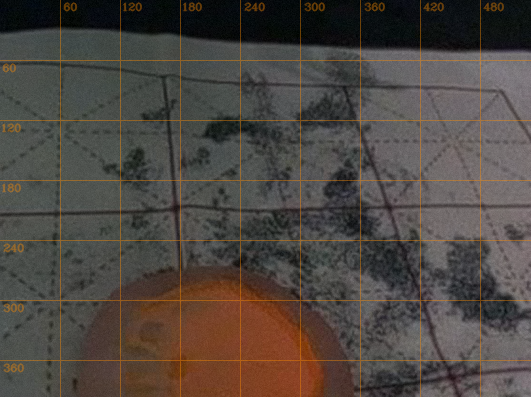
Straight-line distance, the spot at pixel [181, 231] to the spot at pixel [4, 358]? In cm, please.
9.0 cm.

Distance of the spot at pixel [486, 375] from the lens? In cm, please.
28.3 cm.

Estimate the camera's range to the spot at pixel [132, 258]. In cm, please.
31.6 cm.

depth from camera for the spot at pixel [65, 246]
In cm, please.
31.8 cm.

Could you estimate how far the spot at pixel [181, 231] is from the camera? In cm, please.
32.9 cm.

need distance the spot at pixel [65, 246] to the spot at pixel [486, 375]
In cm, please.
17.8 cm.

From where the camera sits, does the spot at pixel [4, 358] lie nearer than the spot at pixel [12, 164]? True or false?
True.

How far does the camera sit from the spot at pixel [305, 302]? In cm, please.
30.7 cm.

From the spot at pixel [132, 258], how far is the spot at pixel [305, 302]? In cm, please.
7.3 cm.

